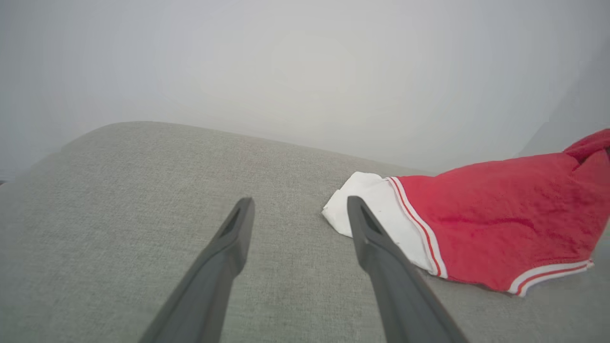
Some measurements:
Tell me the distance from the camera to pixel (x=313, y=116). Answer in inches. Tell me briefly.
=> Estimated at 22 inches.
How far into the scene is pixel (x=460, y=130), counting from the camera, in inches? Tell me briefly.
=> Somewhere near 23 inches.
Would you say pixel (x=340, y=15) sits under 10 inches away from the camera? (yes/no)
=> No.
